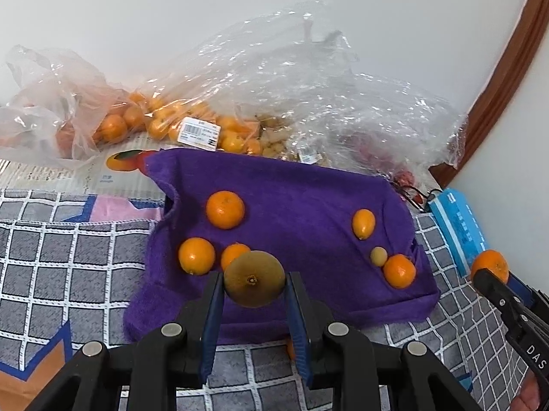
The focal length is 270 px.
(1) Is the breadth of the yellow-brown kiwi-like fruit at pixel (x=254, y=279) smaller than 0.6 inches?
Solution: no
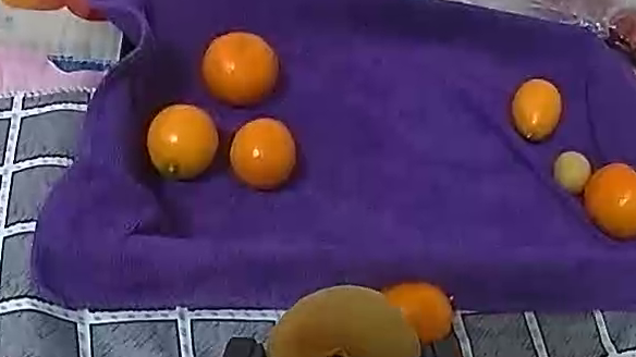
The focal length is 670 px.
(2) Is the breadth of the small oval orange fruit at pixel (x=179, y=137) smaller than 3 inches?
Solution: yes
